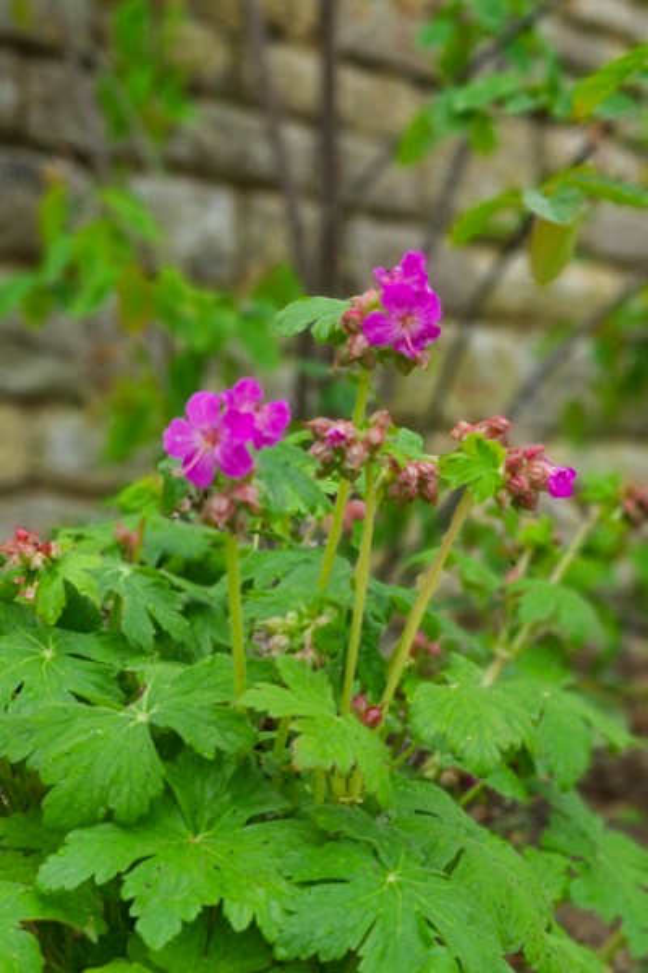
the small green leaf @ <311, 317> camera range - 68.8 centimeters
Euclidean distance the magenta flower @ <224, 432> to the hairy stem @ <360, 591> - 8.8 centimeters
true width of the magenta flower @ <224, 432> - 4.0 centimeters
